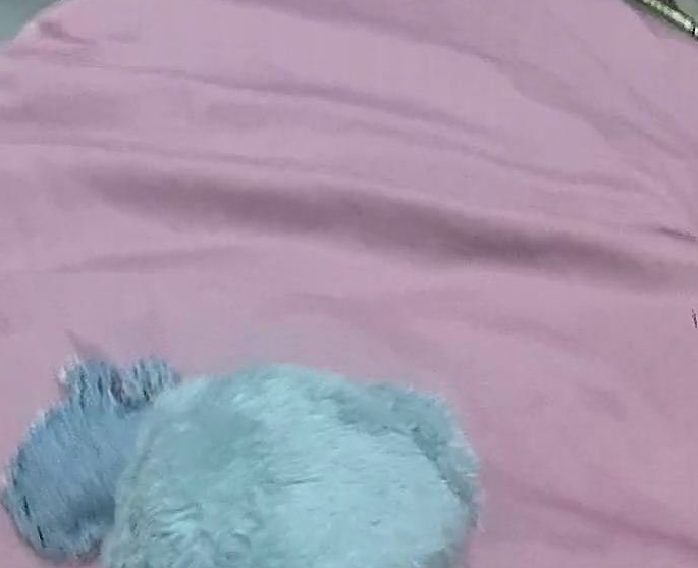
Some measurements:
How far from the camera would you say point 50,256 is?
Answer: 25.5 cm
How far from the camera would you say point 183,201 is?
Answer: 27.4 cm
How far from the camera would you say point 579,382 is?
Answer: 24.6 cm
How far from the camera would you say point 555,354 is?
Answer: 25.2 cm
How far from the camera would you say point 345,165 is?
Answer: 29.4 cm
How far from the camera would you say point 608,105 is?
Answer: 35.9 cm
